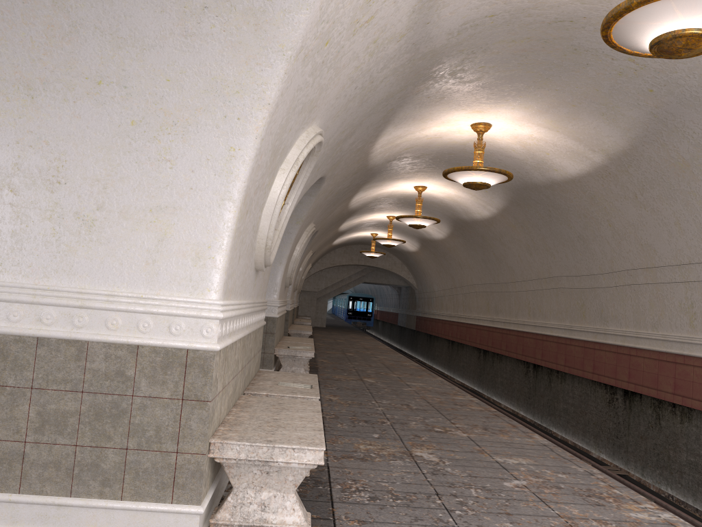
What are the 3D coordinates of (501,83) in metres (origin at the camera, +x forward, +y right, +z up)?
(7.14, 1.77, 2.11)

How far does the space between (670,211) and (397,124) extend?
375cm

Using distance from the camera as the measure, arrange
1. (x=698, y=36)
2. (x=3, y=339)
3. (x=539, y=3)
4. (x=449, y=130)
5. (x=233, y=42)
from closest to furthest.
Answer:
(x=233, y=42) < (x=3, y=339) < (x=698, y=36) < (x=539, y=3) < (x=449, y=130)

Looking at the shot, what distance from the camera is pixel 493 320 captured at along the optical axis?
1676 centimetres

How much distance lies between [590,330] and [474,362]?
315 inches

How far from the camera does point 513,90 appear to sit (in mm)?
7380

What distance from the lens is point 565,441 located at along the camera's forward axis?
38.4 ft

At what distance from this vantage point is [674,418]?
849 centimetres

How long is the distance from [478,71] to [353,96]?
6.88ft

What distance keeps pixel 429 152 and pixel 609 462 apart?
595 cm

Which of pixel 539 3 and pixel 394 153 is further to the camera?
pixel 394 153

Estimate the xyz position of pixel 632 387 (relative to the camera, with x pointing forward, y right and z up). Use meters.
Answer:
(9.47, 4.39, -1.93)

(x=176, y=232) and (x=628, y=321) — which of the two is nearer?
(x=176, y=232)

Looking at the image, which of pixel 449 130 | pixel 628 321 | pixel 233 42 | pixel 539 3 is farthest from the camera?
pixel 628 321

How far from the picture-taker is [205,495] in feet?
10.5

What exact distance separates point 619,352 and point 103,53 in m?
9.33

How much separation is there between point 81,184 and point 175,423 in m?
1.31

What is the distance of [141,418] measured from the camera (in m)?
3.08

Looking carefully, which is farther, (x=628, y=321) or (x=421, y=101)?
(x=628, y=321)

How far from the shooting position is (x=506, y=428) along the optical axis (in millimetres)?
6984

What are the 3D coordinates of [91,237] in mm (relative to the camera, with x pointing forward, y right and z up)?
(3121, -1332, 135)

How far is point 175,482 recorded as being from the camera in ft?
10.1

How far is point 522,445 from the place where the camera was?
241 inches
